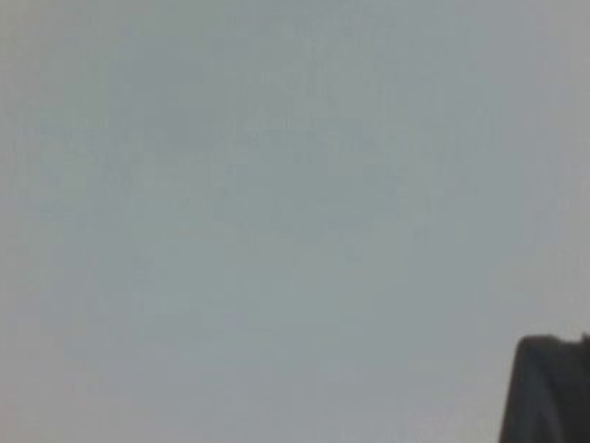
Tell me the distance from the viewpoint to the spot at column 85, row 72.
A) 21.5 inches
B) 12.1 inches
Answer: B
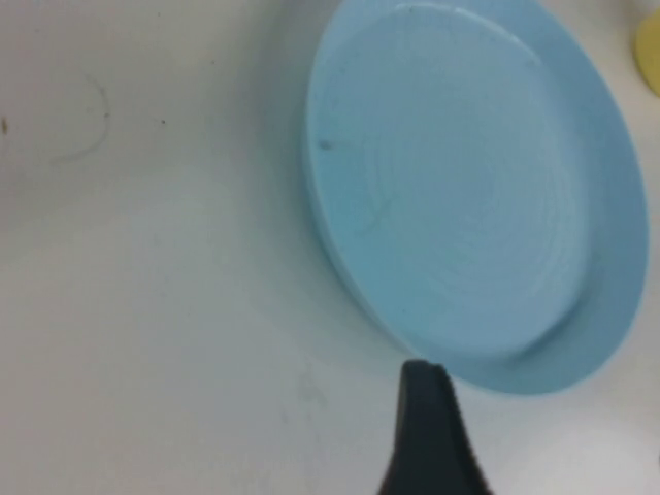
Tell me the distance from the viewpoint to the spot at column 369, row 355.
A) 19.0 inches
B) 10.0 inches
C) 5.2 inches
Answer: B
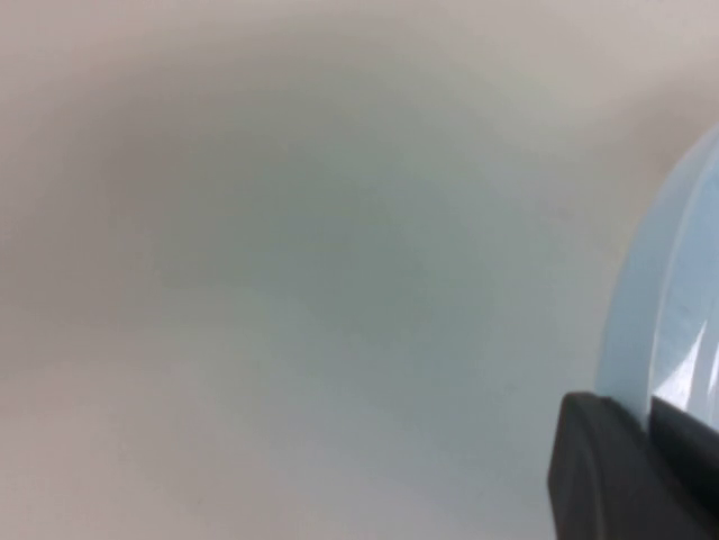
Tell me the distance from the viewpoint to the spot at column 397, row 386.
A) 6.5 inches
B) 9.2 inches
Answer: B
